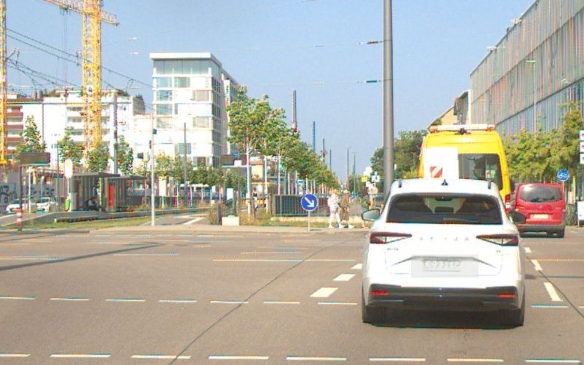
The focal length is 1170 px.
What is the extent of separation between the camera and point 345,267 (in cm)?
2275

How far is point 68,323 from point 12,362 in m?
2.82

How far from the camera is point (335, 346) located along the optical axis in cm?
1140

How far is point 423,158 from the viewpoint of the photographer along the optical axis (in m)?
23.2

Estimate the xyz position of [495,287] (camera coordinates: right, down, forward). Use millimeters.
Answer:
(2098, 1029, 11964)

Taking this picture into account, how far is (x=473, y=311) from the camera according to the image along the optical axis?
477 inches

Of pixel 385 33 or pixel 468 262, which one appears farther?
pixel 385 33

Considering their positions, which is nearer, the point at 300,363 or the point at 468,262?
the point at 300,363

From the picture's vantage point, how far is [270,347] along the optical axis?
1134 centimetres

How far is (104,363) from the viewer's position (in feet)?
33.8

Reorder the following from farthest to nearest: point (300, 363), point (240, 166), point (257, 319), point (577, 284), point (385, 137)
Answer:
point (240, 166) > point (385, 137) > point (577, 284) > point (257, 319) > point (300, 363)

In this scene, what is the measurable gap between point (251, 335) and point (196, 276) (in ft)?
26.2

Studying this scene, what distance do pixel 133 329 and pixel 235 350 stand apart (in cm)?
195

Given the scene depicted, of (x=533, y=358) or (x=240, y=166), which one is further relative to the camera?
(x=240, y=166)

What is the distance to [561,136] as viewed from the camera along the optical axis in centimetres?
7296

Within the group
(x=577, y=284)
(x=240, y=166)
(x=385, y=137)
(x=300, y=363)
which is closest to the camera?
(x=300, y=363)

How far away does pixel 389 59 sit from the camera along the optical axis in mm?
48373

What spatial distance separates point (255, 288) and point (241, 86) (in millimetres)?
37540

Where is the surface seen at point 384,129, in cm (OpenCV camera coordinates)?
(383, -207, 4835)

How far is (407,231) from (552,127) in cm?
5365

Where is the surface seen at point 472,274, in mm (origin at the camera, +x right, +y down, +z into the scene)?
(1863, 903, 12014)

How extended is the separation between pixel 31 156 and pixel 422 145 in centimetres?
4806

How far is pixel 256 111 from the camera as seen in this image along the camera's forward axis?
54.5 metres
